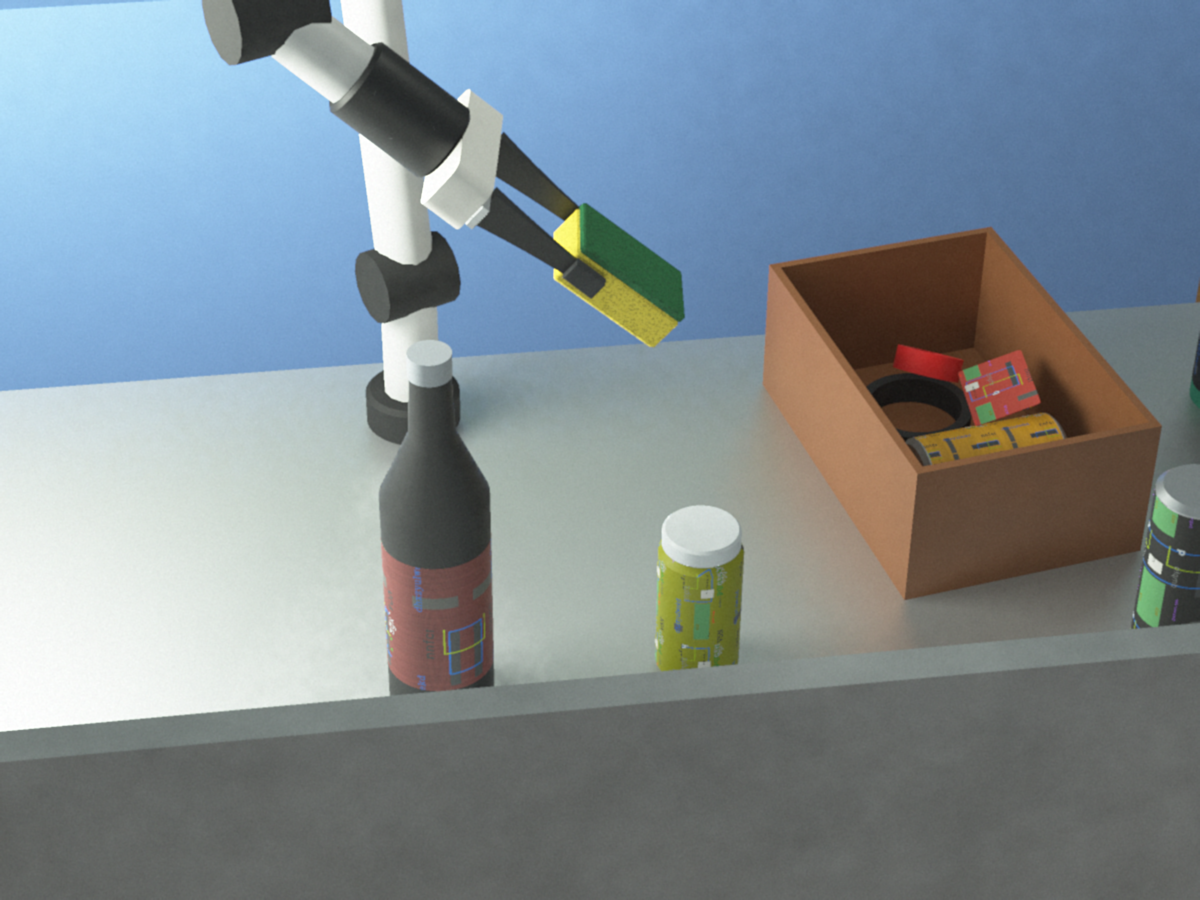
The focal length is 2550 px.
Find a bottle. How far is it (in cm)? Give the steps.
Pixel: (436, 543)
Endpoints: (380, 519), (490, 513)
Size in the image = sqrt((490 - 380)^2 + (519 - 513)^2) = 110 px
Real size ≈ 7.4 cm
Distance = focal length * real size / size in the image = 2550 * 7.4 / 110 = 171.5 cm
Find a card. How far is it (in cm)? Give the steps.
Pixel: (998, 388)
Endpoints: (967, 399), (1030, 376)
Size in the image = sqrt((1030 - 967)^2 + (399 - 376)^2) = 67 px
Real size ≈ 5.3 cm
Distance = focal length * real size / size in the image = 2550 * 5.3 / 67 = 201.7 cm
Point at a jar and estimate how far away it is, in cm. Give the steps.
Pixel: (699, 589)
Endpoints: (657, 587), (741, 590)
Size in the image = sqrt((741 - 657)^2 + (590 - 587)^2) = 84 px
Real size ≈ 6.0 cm
Distance = focal length * real size / size in the image = 2550 * 6.0 / 84 = 182.1 cm
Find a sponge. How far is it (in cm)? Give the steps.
Pixel: (628, 276)
Endpoints: (556, 231), (680, 321)
Size in the image = sqrt((680 - 556)^2 + (321 - 231)^2) = 153 px
Real size ≈ 10.5 cm
Distance = focal length * real size / size in the image = 2550 * 10.5 / 153 = 175.0 cm
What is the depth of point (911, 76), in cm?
247.8
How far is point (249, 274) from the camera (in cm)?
250.3
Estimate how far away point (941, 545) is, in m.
1.911
